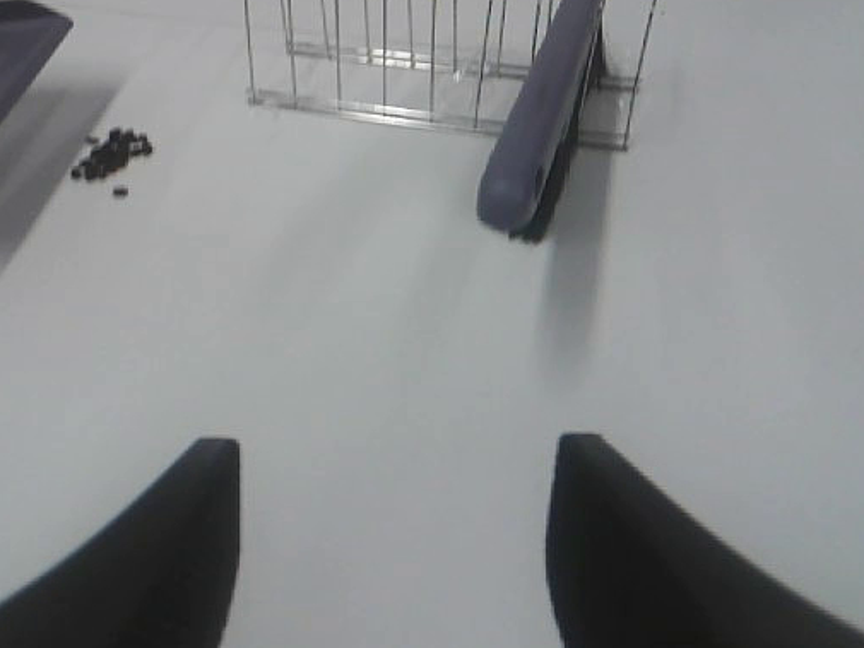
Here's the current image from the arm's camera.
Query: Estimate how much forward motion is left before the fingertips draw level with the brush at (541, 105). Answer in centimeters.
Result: About 35.7 cm
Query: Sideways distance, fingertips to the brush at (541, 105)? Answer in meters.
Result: 0.086 m right
